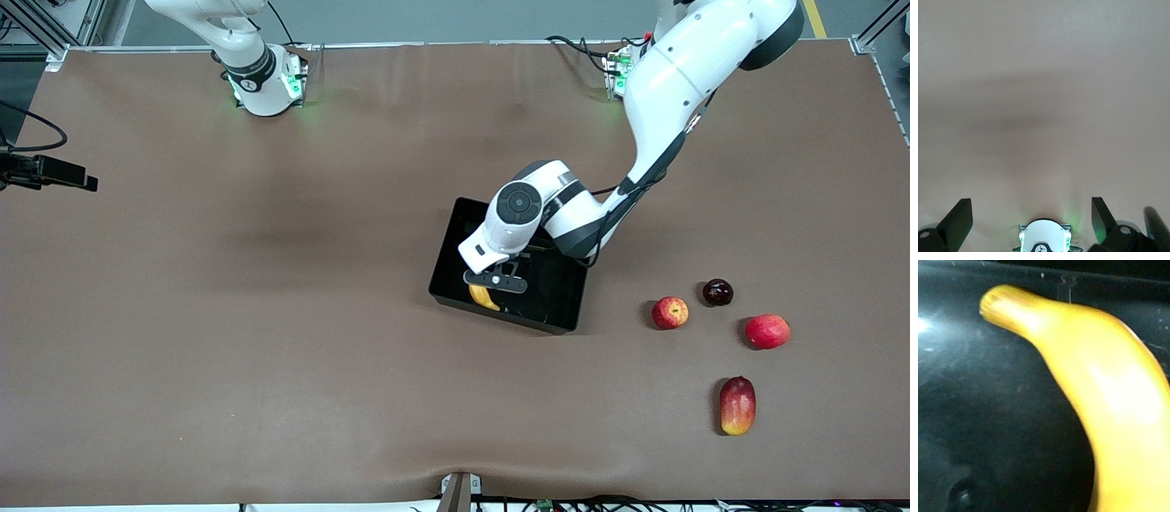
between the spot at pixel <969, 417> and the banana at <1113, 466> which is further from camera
The spot at pixel <969, 417>
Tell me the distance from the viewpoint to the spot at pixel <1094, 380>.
Approx. 14.4 cm
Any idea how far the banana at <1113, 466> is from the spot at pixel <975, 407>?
Approx. 7.3 cm
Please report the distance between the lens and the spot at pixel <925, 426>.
Approx. 18.8 cm
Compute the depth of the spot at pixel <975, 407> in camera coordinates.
Approx. 18.6 cm
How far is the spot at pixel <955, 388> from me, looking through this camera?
Approx. 18.5 cm
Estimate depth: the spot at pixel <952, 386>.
Approx. 18.5 cm
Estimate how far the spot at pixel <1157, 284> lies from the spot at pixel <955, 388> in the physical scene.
Approx. 10.0 cm
